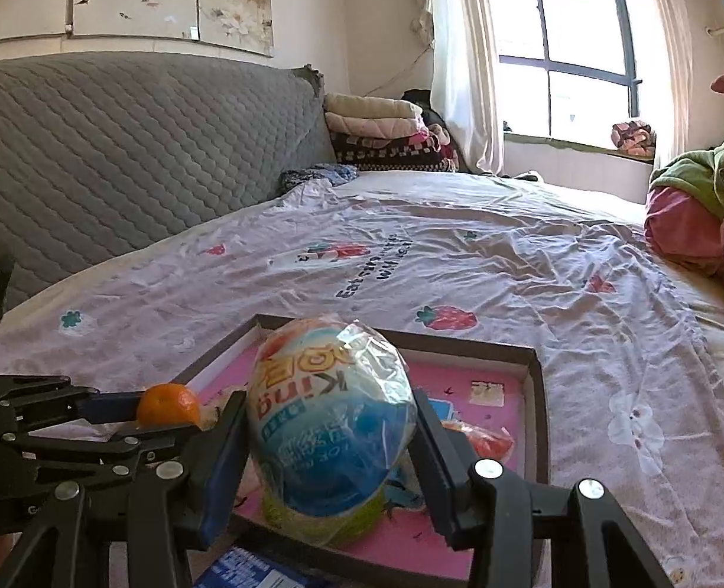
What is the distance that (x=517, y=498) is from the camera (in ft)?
0.207

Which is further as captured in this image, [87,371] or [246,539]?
[87,371]

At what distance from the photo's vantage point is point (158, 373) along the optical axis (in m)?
0.335

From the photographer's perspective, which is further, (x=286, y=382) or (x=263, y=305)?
(x=263, y=305)

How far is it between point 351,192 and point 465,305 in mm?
802

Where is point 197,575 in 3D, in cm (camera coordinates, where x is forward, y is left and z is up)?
(14.9, 9.3, -16.6)

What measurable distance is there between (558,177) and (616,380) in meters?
2.605

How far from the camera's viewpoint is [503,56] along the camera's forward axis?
2.615 meters

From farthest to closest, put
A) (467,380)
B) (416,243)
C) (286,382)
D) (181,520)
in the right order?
(416,243), (467,380), (286,382), (181,520)

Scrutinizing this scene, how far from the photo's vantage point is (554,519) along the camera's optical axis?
0.203 ft

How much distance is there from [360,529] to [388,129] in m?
1.858

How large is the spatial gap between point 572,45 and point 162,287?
3.713 metres

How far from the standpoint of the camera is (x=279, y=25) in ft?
5.196

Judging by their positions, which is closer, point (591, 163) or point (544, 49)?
point (591, 163)

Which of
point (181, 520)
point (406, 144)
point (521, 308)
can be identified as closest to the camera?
point (181, 520)

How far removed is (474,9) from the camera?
188.6 centimetres

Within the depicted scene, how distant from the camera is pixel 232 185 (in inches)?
43.88

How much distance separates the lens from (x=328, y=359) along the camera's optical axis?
0.316 feet

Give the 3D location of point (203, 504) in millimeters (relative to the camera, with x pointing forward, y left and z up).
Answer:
(62, 33, -45)

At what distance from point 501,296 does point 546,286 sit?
8.5 centimetres

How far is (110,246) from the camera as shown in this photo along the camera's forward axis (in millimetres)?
702

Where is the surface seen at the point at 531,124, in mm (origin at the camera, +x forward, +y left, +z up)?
(2774, -1559, 1530)

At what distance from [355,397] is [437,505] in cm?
3.4
